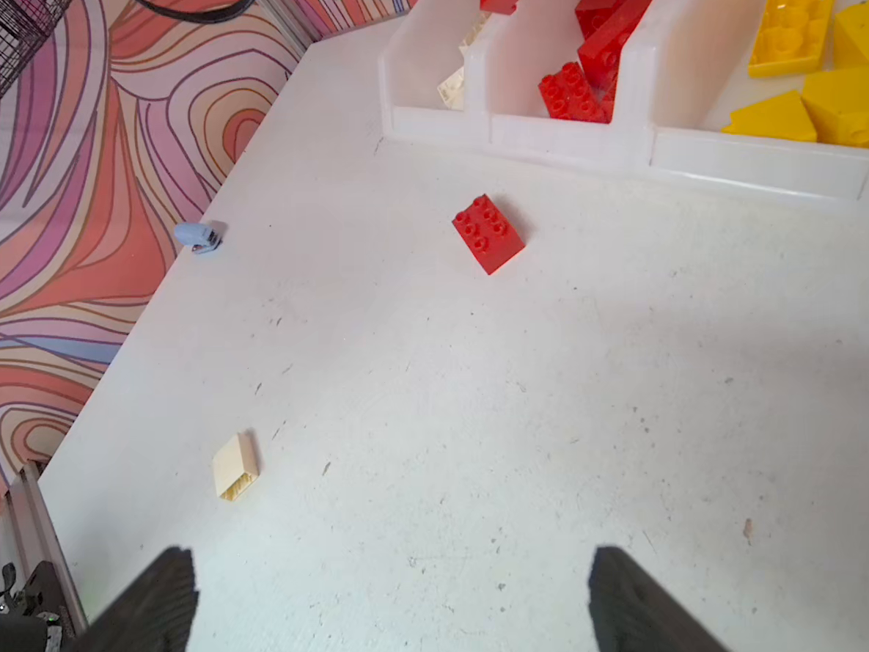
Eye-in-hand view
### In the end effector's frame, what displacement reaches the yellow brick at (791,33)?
In the tool frame, the yellow brick at (791,33) is offset from the fingertips by 0.225 m to the right, 0.087 m up and 0.248 m forward.

